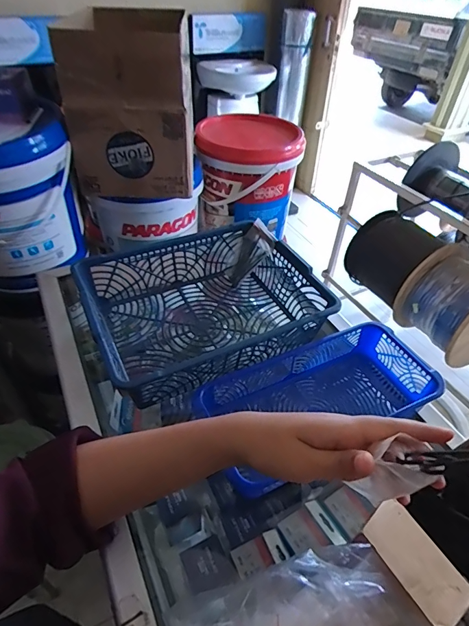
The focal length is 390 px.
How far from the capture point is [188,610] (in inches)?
12.28

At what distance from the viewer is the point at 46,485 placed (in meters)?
0.310

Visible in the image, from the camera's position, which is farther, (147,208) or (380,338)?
(147,208)

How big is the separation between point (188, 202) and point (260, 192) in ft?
0.771

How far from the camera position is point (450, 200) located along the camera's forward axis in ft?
4.490

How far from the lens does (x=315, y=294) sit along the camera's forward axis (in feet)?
1.745

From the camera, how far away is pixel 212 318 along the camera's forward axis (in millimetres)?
565

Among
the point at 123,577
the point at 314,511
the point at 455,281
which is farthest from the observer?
the point at 455,281

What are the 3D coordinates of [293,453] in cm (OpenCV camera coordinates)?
(3.9, 9.3, 25.6)

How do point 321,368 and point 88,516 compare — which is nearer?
point 88,516

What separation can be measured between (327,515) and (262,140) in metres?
0.977

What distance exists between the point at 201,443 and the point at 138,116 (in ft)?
2.316

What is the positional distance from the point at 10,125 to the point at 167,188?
323 mm

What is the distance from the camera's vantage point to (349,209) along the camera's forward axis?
1732 millimetres

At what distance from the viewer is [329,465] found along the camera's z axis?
9.69 inches

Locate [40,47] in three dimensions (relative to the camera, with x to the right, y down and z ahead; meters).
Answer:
(-1.036, -1.416, 2.067)

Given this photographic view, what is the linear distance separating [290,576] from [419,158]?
5.057 ft

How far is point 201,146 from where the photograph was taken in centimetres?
109.5

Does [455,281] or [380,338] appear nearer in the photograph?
[380,338]

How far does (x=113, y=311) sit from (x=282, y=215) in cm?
82.2

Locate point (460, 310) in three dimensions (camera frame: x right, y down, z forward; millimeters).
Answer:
(698, -7, 1198)

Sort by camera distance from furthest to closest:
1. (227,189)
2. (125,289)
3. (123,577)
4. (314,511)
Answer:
1. (227,189)
2. (125,289)
3. (314,511)
4. (123,577)

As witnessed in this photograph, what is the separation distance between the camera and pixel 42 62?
217.0 centimetres
